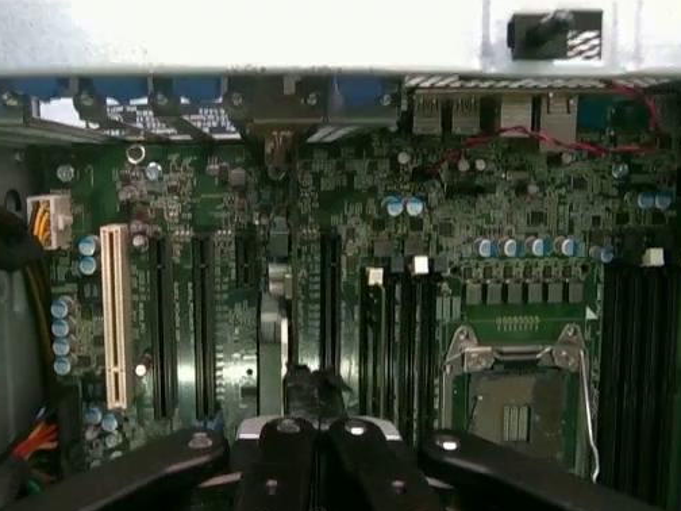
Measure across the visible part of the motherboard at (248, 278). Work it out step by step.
Actual span ≈ 27.4 cm
Edge pixels: (51, 276), (602, 284)
Apparent span = √((602 - 51)² + (284 - 276)²) = 551 px
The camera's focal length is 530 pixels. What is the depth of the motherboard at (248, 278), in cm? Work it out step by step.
Depth = focal length × actual span / apparent span = 530 × 27.4 / 551 = 26.4 cm
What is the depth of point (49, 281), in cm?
25.4
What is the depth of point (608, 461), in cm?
27.3
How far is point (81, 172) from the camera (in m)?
0.252
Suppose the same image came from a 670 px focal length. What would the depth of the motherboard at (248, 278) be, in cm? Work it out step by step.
Depth = focal length × actual span / apparent span = 670 × 27.4 / 551 = 33.3 cm
